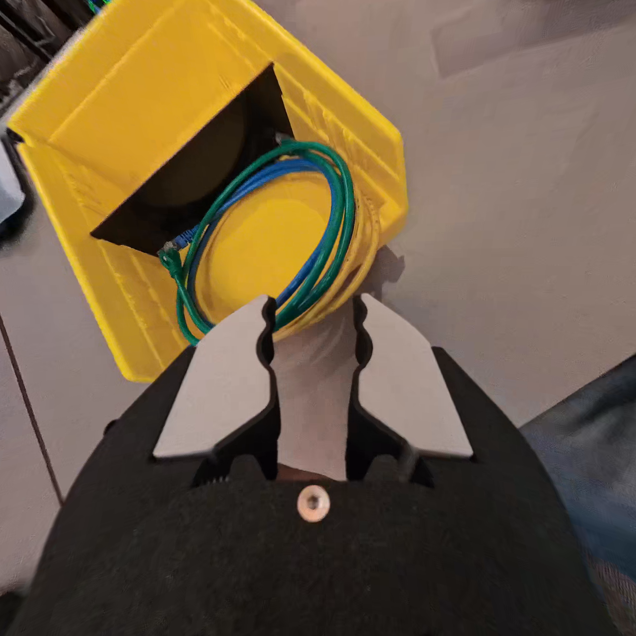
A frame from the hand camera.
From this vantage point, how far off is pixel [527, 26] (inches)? 9.0
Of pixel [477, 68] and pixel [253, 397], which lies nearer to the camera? pixel [253, 397]
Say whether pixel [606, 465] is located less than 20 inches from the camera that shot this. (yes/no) yes
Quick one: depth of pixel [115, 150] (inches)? 11.5
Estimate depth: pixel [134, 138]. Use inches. 11.6
